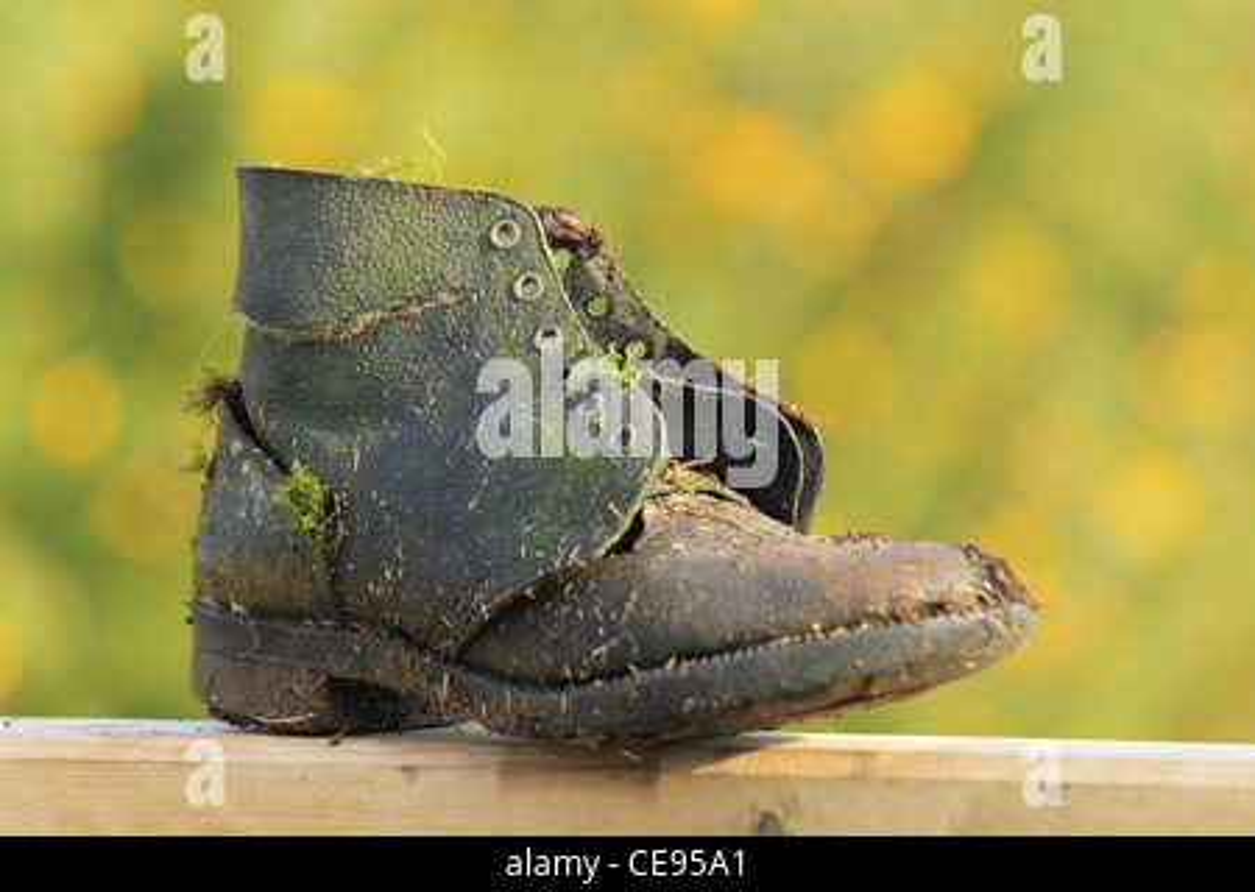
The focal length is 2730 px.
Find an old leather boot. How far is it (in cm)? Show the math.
Position in the image: (545, 519)
Opposite edges: (227, 386), (971, 670)
Span in the image = √((971 - 227)² + (670 - 386)²) = 796 px
Physical span ≈ 27.0 cm
Depth = focal length · physical span / span in the image = 2730 · 27.0 / 796 = 92.6 cm
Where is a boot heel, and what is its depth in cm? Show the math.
Position in the image: (294, 689)
Opposite edges: (193, 662), (455, 723)
Span in the image = √((455 - 193)² + (723 - 662)²) = 269 px
Physical span ≈ 9.4 cm
Depth = focal length · physical span / span in the image = 2730 · 9.4 / 269 = 95.4 cm
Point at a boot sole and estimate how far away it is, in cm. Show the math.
Position in the image: (578, 712)
Opposite edges: (193, 687), (1022, 636)
Span in the image = √((1022 - 193)² + (687 - 636)²) = 831 px
Physical span ≈ 26.7 cm
Depth = focal length · physical span / span in the image = 2730 · 26.7 / 831 = 87.7 cm
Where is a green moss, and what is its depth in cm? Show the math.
Position in the image: (308, 505)
Opposite edges: (294, 461), (324, 553)
Span in the image = √((324 - 294)² + (553 - 461)²) = 97 px
Physical span ≈ 3.3 cm
Depth = focal length · physical span / span in the image = 2730 · 3.3 / 97 = 92.9 cm
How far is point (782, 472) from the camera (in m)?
1.002
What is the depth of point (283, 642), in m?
0.948
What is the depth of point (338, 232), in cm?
94.3
